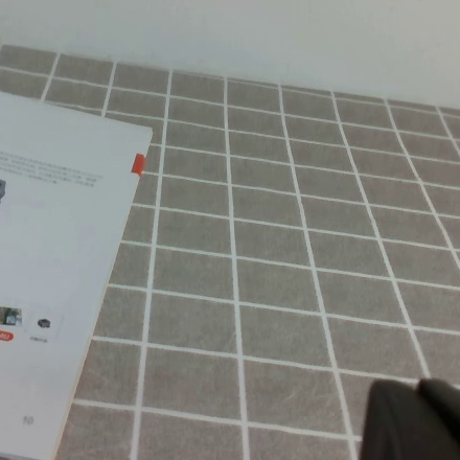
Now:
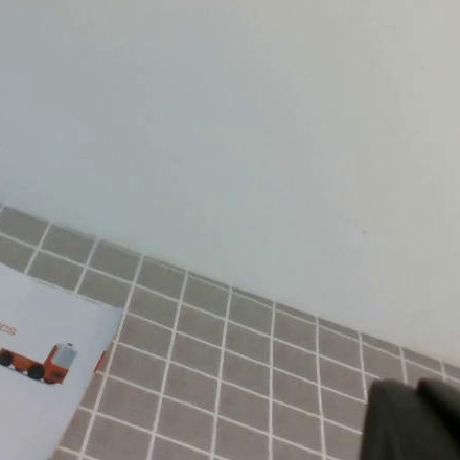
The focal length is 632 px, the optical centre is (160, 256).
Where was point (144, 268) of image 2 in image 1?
[176, 80]
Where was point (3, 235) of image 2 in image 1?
[8, 69]
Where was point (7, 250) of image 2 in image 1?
[17, 81]
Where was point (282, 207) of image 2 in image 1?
out of view
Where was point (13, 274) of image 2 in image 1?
[28, 100]
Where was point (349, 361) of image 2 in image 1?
[435, 132]
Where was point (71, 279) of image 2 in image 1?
[96, 99]
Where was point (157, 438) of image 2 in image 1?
[237, 222]
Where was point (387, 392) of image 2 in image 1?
on the gripper
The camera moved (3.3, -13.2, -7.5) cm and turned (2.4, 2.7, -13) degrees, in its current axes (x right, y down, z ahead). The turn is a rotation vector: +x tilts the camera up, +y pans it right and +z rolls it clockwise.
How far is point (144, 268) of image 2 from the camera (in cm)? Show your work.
Match in image 1: (176, 80)
Lens distortion: small
Corrected for the turn = (176, 80) rotated by (-2.4, -2.7, 13) degrees = (182, 113)
Shift in y = 113 - 268 = -155 px
Pixels from centre = 113 - 256 = -143 px
Depth = (focal length * move down - pixels from centre * move ahead) / shift = (632 * (-13.2) - (-143) * (-7.5)) / (-155) = (-8342.4 - 1072.5) / (-155) = -9414.9 / (-155) = 60.7 cm
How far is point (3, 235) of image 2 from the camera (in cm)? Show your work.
Match in image 1: (8, 69)
Lens distortion: small
Corrected for the turn = (8, 69) rotated by (-2.4, -2.7, 13) degrees = (22, 63)
Shift in y = 63 - 235 = -172 px
Pixels from centre = 63 - 256 = -193 px
Depth = (focal length * move down - pixels from centre * move ahead) / shift = (632 * (-13.2) - (-193) * (-7.5)) / (-172) = (-8342.4 - 1447.5) / (-172) = -9789.9 / (-172) = 56.9 cm
